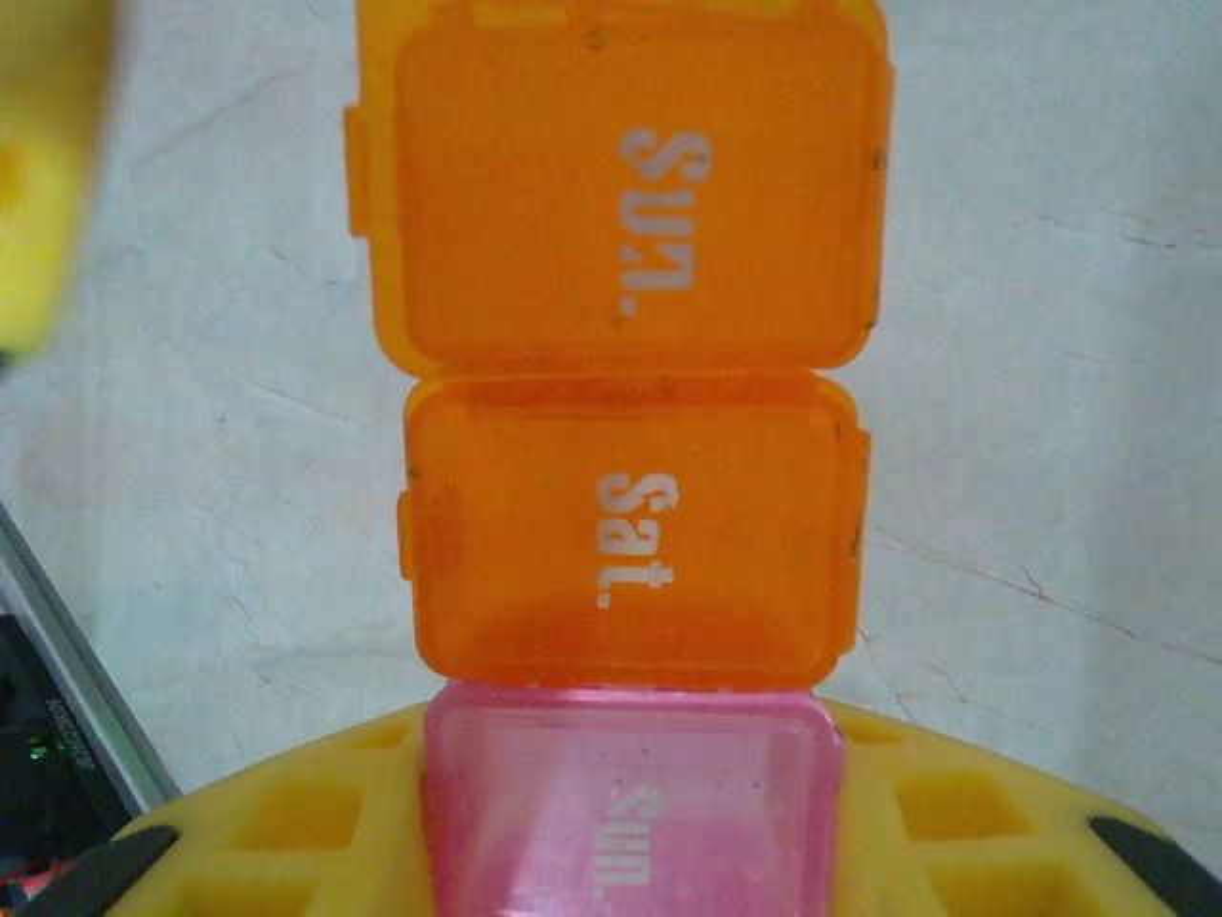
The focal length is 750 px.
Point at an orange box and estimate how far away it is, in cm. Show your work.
Location: (655, 530)
Opposite edges: (401, 532), (860, 532)
Span in the image = 860 - 401 = 459 px
Physical span ≈ 4.0 cm
Depth = focal length * physical span / span in the image = 750 * 4.0 / 459 = 6.5 cm
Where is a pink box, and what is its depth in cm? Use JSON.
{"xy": [579, 803], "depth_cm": 6.8}
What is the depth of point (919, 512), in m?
0.180
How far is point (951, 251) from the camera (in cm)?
18.2
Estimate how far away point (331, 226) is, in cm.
30.0
